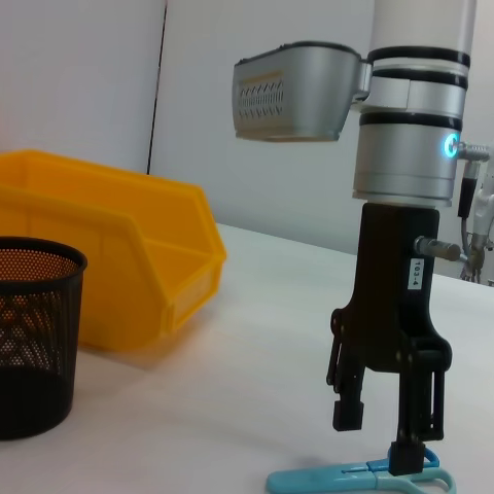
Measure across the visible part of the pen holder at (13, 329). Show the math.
True size ~ 13.0 cm
Edges: (16, 237), (16, 438)
Size in the image = 438 - 237 = 201 px
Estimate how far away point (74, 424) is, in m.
0.411
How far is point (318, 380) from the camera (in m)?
0.519
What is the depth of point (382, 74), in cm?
32.5
